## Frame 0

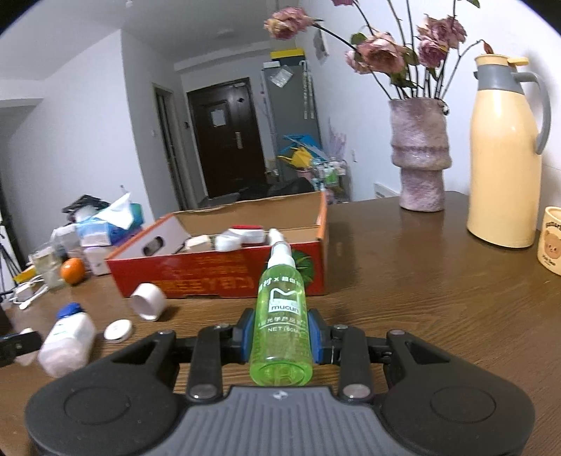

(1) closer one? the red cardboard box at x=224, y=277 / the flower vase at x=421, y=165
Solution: The red cardboard box.
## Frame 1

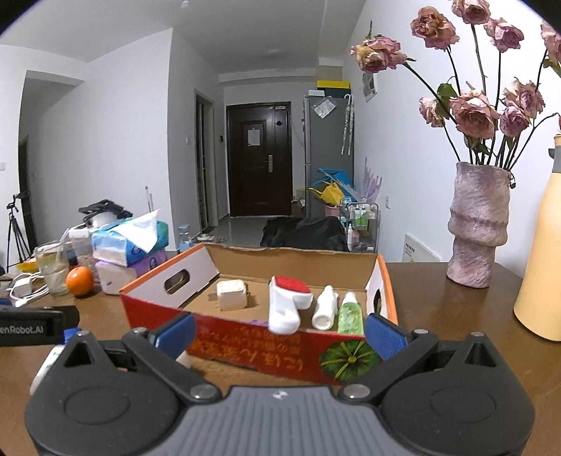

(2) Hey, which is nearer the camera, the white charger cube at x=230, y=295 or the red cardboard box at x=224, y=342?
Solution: The red cardboard box.
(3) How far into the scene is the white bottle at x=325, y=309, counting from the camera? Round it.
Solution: Approx. 0.33 m.
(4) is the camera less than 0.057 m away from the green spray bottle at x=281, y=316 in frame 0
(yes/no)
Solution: No.
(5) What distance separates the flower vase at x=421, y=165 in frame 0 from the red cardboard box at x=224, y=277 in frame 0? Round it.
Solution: Approx. 0.41 m.
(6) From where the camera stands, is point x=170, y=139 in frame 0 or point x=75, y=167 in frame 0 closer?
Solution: Point x=75, y=167 in frame 0.
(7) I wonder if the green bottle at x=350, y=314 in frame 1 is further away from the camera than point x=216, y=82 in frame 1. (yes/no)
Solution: No.
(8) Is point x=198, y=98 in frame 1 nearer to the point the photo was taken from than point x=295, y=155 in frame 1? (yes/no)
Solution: Yes.
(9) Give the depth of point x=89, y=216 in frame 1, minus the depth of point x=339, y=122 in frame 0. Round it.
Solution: -1.45 m.
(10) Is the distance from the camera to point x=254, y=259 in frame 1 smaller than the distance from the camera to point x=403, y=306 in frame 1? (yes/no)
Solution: No.
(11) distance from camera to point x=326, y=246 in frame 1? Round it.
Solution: Approx. 1.48 m.
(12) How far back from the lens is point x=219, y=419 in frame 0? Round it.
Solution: Approx. 0.05 m.
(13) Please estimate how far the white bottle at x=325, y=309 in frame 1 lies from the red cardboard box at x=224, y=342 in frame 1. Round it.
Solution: Approx. 0.14 m.
